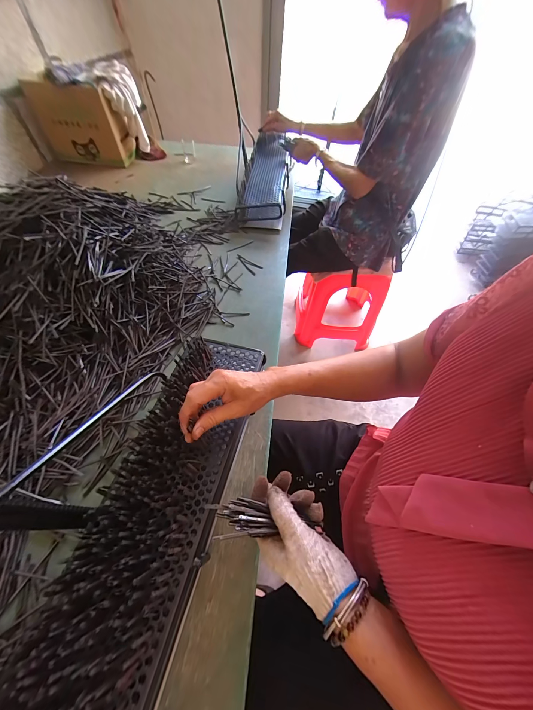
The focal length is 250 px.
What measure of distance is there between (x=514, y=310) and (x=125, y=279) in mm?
631

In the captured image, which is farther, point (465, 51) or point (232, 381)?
point (465, 51)

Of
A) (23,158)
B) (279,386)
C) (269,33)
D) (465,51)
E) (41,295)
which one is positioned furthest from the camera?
(269,33)

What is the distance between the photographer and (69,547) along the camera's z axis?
14.19 inches

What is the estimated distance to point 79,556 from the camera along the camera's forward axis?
0.873 feet

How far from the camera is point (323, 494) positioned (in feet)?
1.44

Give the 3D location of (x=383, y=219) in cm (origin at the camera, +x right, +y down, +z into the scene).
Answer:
(40.2, -46.6, 86.2)

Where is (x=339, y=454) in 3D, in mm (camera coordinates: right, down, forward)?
(137, 186, 469)

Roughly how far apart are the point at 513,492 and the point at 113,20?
8.326ft

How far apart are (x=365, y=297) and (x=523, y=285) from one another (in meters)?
1.41

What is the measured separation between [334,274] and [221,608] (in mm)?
1003

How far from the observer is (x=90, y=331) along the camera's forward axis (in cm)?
51.7

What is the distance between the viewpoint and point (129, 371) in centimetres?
51.0

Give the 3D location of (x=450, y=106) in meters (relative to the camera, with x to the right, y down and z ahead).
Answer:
(0.472, -0.637, 0.643)

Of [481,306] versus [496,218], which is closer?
[481,306]

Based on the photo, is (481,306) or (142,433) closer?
(481,306)

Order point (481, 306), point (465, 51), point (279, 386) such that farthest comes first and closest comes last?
point (465, 51), point (279, 386), point (481, 306)

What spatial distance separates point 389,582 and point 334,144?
1392mm

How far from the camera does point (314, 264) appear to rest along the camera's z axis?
3.130 ft

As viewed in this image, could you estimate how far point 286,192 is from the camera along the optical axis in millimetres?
1039

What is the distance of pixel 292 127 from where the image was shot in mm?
1062

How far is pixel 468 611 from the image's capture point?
18.3 cm

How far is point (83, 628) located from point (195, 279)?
61.3 cm
